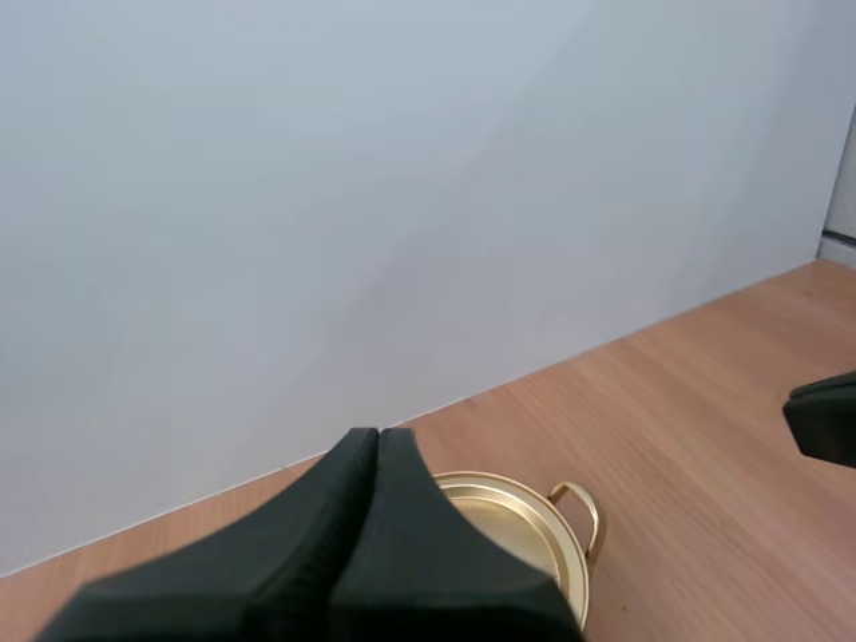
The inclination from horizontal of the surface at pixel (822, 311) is 0°.
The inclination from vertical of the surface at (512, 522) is 85°.
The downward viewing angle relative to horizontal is 33°.
